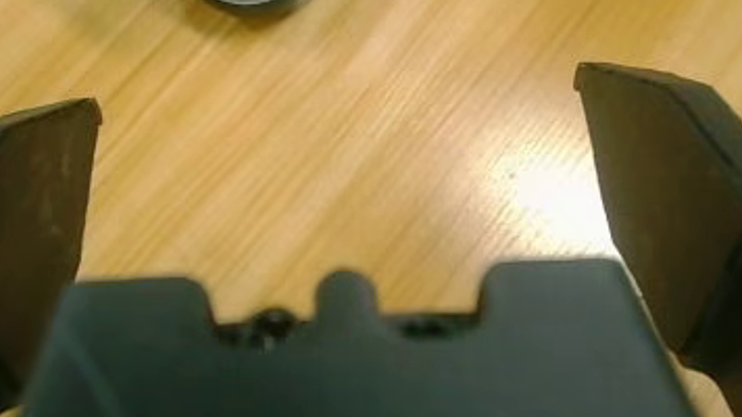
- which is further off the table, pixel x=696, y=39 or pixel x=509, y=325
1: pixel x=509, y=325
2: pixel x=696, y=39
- 1
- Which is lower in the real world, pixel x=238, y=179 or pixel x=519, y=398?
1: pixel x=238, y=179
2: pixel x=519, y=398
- 1
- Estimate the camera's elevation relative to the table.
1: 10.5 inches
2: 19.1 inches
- 1
